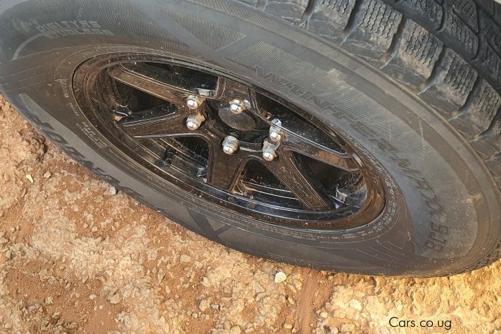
[INFO] the wheel center cap camera depth: 113 cm
[INFO] true distance the wheel rim seen at (229, 141) to the wheel spoke seen at (154, 82): 15 cm
[INFO] the wheel center cap actual length: 6 cm
[INFO] the wheel rim depth: 120 cm
[INFO] est. length of the wheel rim: 49 cm
[INFO] camera range to the wheel spoke seen at (154, 82): 114 cm
